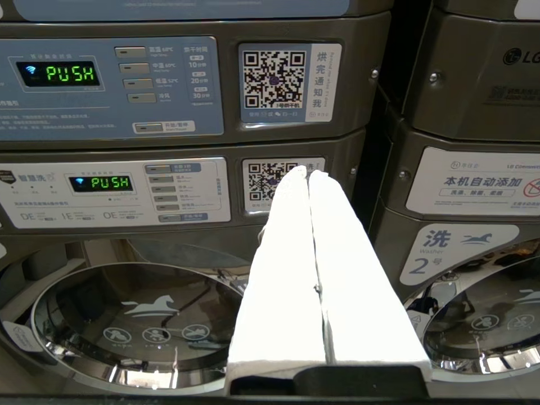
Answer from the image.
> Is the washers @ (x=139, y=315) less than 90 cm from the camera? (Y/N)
Y
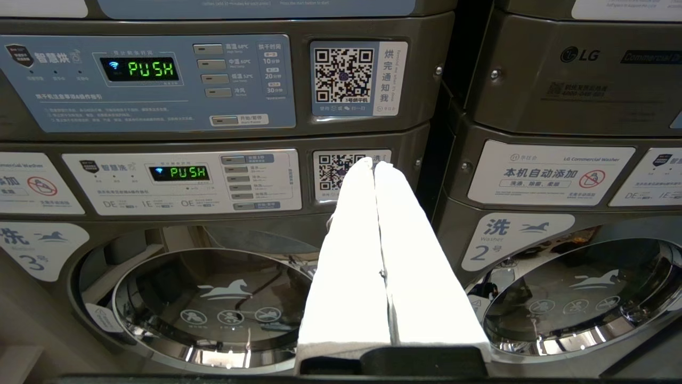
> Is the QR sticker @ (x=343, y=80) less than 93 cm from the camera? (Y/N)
Y
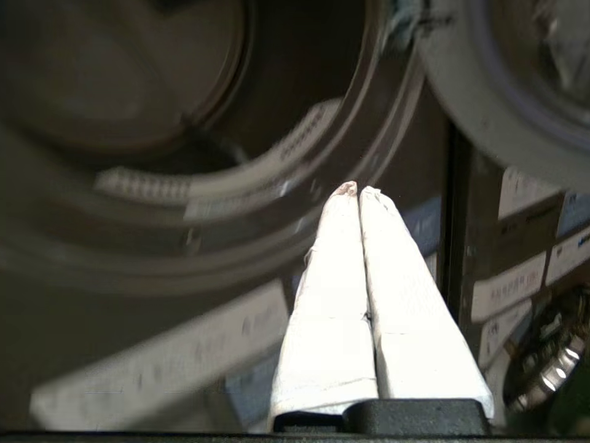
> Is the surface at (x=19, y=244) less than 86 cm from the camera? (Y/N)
Y
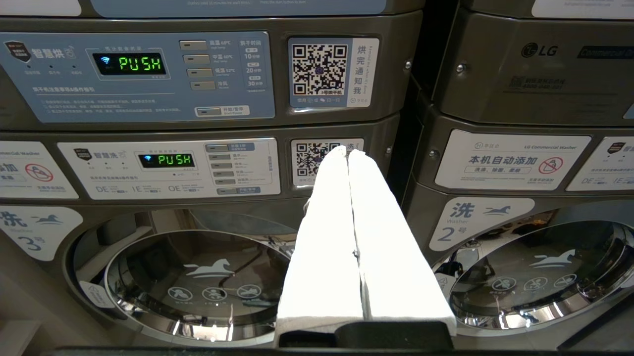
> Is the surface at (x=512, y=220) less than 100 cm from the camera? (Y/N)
Y
